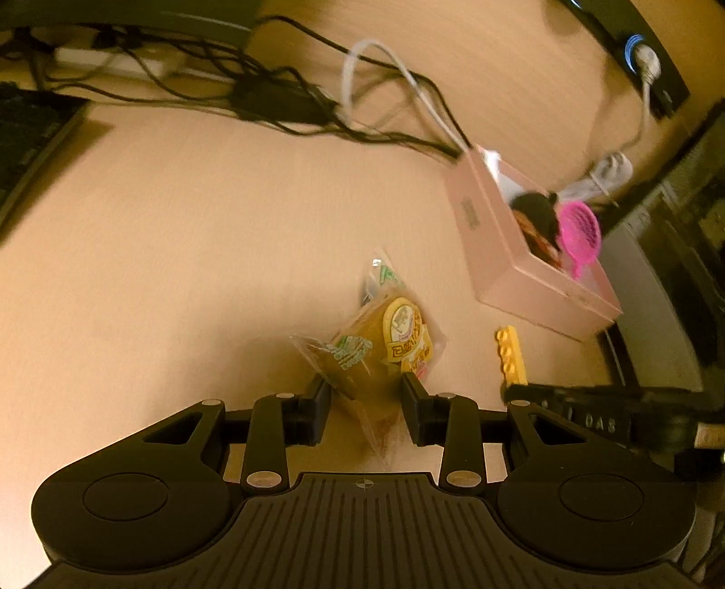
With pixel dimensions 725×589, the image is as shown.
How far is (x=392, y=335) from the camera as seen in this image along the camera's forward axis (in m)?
0.14

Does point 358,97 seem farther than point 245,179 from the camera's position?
Yes

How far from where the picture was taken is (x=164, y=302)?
0.16 metres

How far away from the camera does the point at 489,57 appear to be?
31.1cm

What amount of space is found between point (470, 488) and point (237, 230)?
0.20 meters

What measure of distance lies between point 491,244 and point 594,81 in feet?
1.03

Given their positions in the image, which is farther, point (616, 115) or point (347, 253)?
point (616, 115)

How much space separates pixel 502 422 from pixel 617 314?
348 mm

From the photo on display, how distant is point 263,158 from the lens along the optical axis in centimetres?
26.7

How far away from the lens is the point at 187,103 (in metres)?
0.26

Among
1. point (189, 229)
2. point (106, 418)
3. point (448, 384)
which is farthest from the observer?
point (448, 384)

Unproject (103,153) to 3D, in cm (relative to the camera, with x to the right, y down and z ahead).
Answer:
(-19.8, -11.0, 18.8)

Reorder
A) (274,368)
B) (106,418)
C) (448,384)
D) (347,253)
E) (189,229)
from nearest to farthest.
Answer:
(106,418) → (274,368) → (189,229) → (448,384) → (347,253)

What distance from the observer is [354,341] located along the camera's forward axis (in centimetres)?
13.8

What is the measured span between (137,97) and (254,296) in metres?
0.25

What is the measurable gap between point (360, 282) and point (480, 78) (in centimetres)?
31.0

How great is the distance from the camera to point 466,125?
1.275 feet

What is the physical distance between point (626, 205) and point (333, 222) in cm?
43.8

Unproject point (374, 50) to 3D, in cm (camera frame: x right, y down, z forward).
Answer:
(1.4, -27.6, 30.9)

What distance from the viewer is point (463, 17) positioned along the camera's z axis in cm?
27.3

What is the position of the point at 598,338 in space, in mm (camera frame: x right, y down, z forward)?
(341, 59, 404)

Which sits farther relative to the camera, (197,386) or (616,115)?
(616,115)

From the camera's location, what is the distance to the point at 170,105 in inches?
9.88
